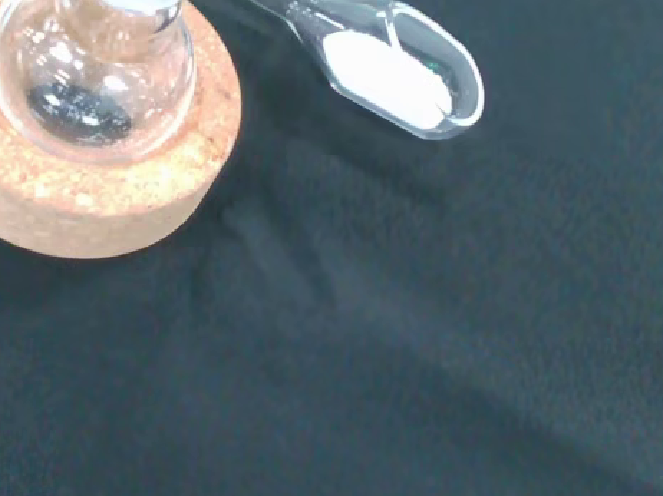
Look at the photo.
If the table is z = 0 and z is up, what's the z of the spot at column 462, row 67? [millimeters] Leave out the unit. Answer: 17
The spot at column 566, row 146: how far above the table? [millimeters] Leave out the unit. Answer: 0
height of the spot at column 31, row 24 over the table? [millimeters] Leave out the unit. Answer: 41
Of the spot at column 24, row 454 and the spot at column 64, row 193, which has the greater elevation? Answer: spot at column 64, row 193
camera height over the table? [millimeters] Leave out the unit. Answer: 223
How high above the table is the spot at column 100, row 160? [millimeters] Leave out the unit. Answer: 29
